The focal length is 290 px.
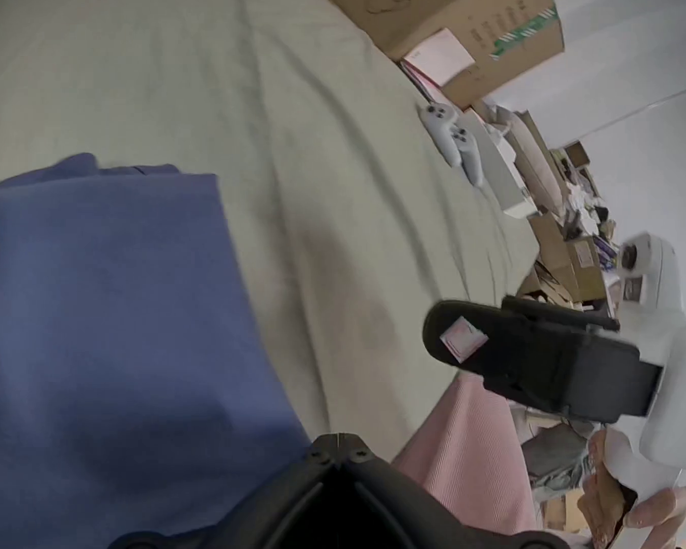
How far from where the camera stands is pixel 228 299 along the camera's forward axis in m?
0.127

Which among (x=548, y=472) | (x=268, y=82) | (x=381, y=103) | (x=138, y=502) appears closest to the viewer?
(x=138, y=502)

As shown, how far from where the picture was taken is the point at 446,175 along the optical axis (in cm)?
41.6

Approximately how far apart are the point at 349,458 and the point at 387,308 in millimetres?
130

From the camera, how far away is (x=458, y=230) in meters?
0.353

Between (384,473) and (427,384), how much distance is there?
0.146 metres

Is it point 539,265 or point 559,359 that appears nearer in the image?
point 559,359

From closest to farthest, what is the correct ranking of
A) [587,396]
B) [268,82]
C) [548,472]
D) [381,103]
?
1. [587,396]
2. [268,82]
3. [381,103]
4. [548,472]

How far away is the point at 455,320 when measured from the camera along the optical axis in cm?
14.3

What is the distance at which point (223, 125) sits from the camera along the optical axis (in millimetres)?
169

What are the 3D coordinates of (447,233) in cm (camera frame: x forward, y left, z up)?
(32.3, -12.0, 5.0)

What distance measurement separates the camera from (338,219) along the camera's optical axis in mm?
203

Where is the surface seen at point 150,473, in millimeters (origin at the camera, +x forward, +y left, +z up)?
(74, 73, -72)

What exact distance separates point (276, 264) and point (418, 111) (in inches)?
18.68

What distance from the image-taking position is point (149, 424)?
0.271 feet

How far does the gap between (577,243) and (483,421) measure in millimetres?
1379

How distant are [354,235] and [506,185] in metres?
0.572

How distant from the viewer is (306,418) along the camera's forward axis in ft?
0.430

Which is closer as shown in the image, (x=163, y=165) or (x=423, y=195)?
(x=163, y=165)

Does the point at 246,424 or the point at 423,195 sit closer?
the point at 246,424

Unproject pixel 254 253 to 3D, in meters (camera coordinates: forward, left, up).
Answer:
(0.149, 0.047, 0.012)

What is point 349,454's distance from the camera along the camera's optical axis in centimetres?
8.3

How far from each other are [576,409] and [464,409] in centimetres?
14.7
